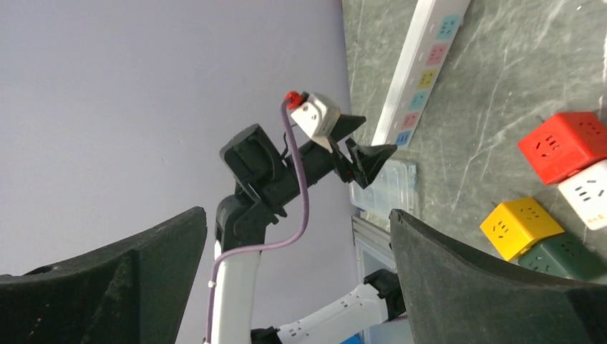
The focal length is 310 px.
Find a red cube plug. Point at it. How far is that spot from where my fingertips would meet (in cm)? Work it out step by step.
Where the fingertips would meet: at (297, 209), depth ≈ 14.9 cm
Red cube plug: at (563, 146), depth ≈ 32.8 cm
Forward = object depth − fingertip depth = 32.8 − 14.9 = 17.9 cm
Right of the fingertips ≈ 27.8 cm
Down from the fingertips ≈ -4.4 cm
Distance = √(forward² + right² + down²) = √(17.9² + 27.8² + (-4.4)²) = 33.4 cm
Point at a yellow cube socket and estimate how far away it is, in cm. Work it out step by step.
Pixel: (519, 223)
Edge pixels: (507, 202), (531, 246)
Size in the image = √((531 − 507)² + (246 − 202)²) = 50 px
Physical size ≈ 6.1 cm
Distance = focal length × physical size ÷ size in the image = 310 × 6.1 ÷ 50 = 37.8 cm
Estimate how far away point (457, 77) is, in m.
0.498
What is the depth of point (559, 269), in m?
0.363
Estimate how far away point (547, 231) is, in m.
0.387
